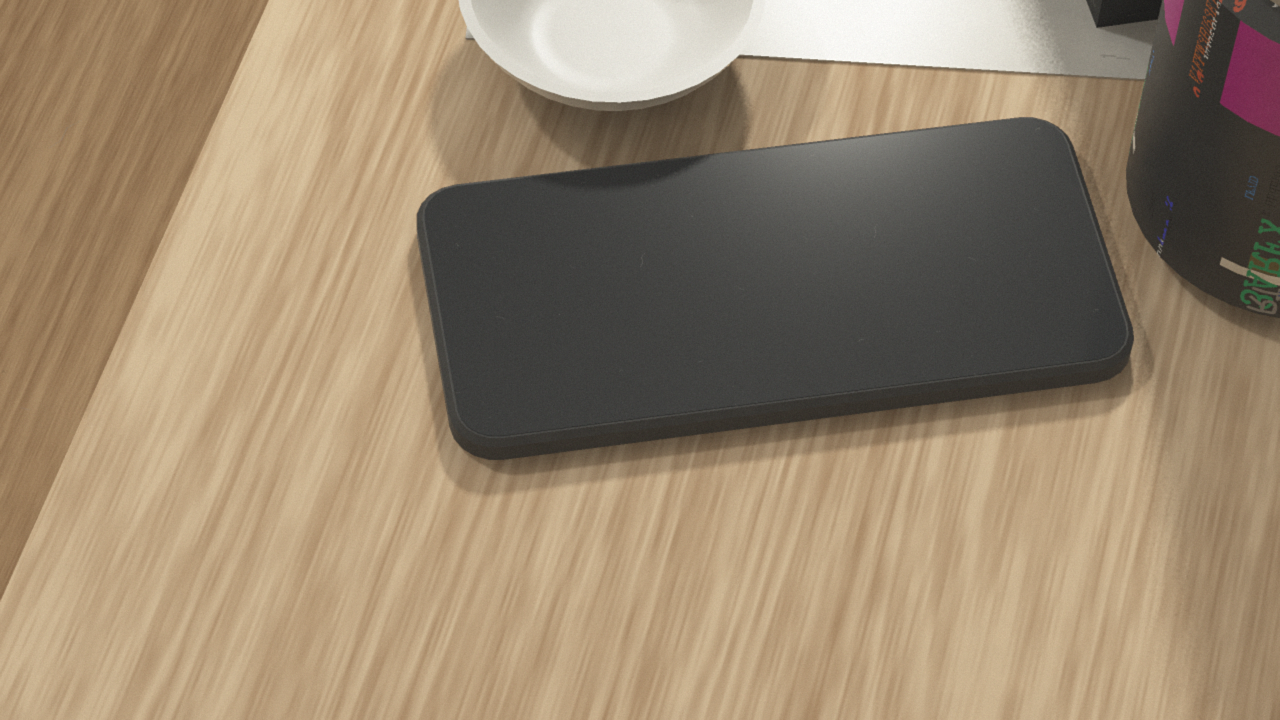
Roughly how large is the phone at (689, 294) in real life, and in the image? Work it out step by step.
Physical size ≈ 16.0 cm
Opposite edges: (433, 328), (1104, 241)
Size in the image = √((1104 − 433)² + (328 − 241)²) = 677 px
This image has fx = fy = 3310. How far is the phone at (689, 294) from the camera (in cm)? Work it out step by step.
Depth = focal length × physical size / size in the image = 3310 × 16.0 / 677 = 78.2 cm
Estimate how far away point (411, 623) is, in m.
0.723
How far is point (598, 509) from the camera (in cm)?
74.2
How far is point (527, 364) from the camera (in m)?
0.755
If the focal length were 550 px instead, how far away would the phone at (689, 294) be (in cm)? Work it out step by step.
Depth = focal length × physical size / size in the image = 550 × 16.0 / 677 = 13.0 cm
